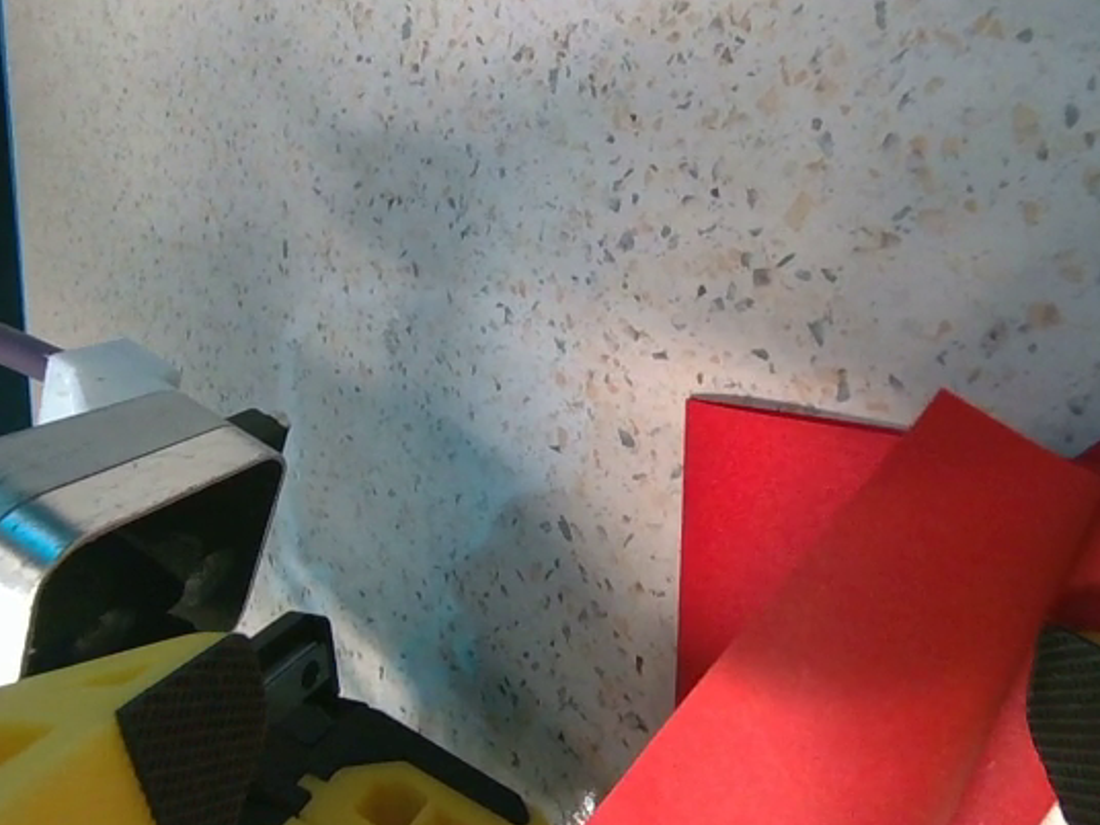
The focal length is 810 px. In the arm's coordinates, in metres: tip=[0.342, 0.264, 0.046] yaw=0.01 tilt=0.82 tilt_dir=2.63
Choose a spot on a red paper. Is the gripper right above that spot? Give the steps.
Red paper: at (830, 735)
Where the gripper would land: (705, 645)
Error right in the picture ≈ 0.016 m
Error up in the picture ≈ -0.008 m
Picture right, in the arm's axes = (cos(yaw), sin(yaw)) = (cos(0.01), sin(0.01)) = (1.000, 0.010)
Picture up, in the arm's axes = (-sin(yaw), cos(yaw)) = (-0.010, 1.000)
Move = error right × picture right + error up × picture up = 0.016 × (1.000, 0.010) + (-0.008) × (-0.010, 1.000) = (0.016, -0.008) m
Target = tip + move = (0.342, 0.264) + (0.016, -0.008) = (0.358, 0.256) m
Length of the move = √(0.016² + (-0.008)²) = 0.018 m
Lined up (within 0.02 m)? 0.018 < 0.02, so yes
